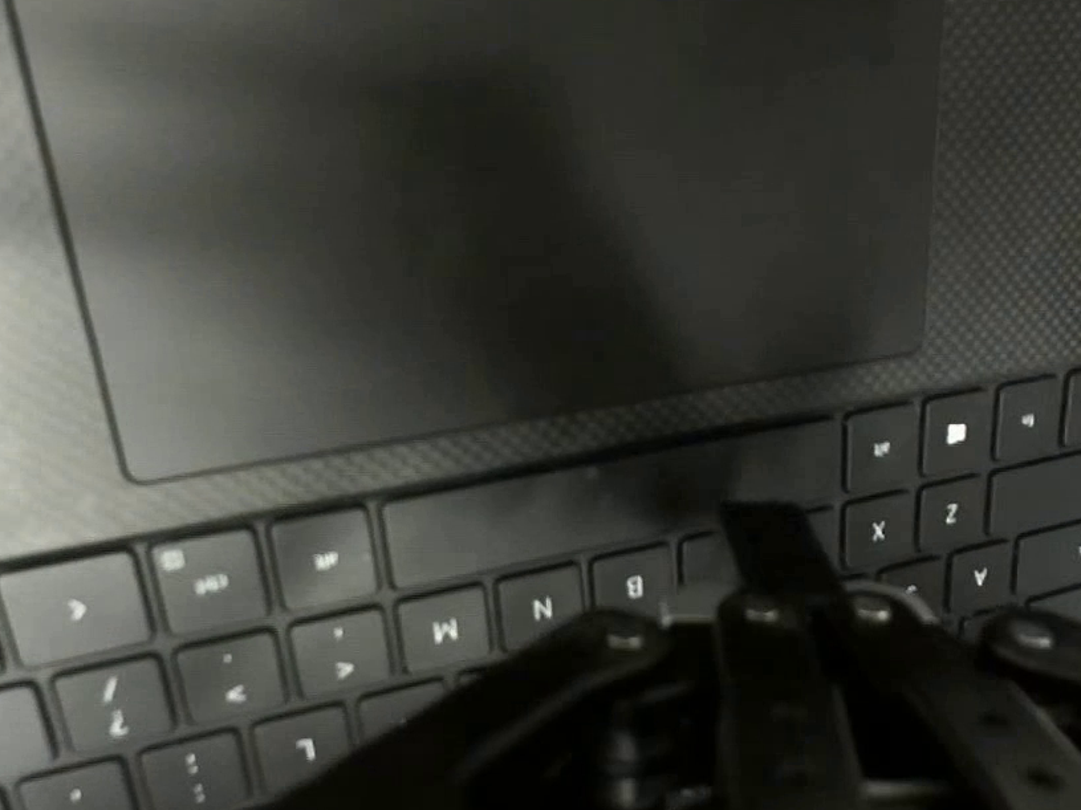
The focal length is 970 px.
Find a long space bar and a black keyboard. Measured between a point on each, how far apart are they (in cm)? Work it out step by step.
Long space bar: at (480, 528), depth ≈ 17.7 cm
Black keyboard: at (15, 727), depth ≈ 16.0 cm
Difference across the image ≈ 8.1 cm
Depth difference = 17.7 - 16.0 = 1.7 cm
Straight-line distance = sqrt(difference across the image^2 + depth difference^2) = sqrt(8.1^2 + 1.7^2) = 8.3 cm
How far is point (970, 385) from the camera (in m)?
0.206
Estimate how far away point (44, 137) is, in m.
0.136
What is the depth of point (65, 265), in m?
0.142
